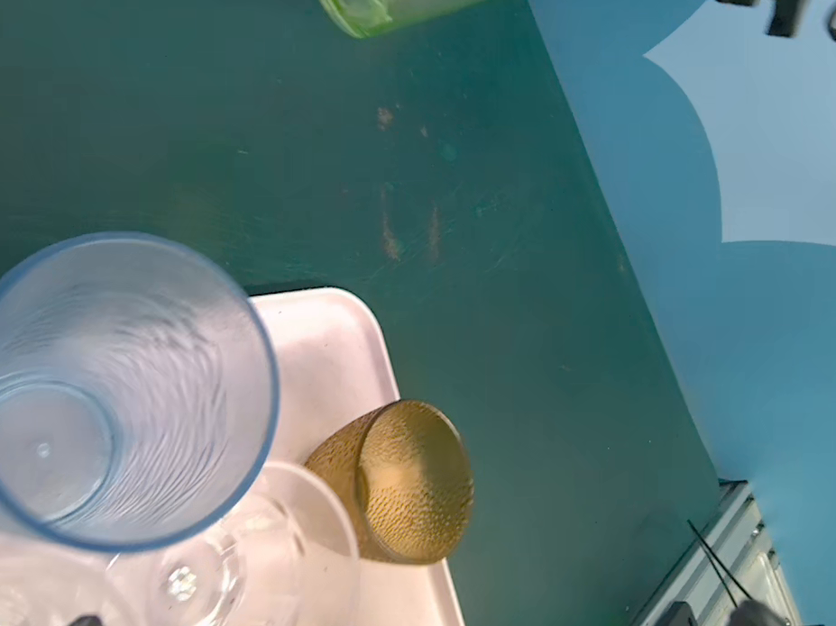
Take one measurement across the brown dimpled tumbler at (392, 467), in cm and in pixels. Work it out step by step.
Real span ≈ 7.5 cm
Opposite edges: (361, 417), (448, 555)
Span in pixels = sqrt((448 - 361)^2 + (555 - 417)^2) = 163 px
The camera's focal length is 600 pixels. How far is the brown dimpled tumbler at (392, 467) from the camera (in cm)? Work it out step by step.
Depth = focal length * real span / span in pixels = 600 * 7.5 / 163 = 27.6 cm
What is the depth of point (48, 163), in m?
0.295
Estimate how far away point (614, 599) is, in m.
0.480
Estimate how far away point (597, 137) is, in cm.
71.3
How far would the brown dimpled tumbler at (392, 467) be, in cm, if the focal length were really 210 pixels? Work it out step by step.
Depth = focal length * real span / span in pixels = 210 * 7.5 / 163 = 9.7 cm
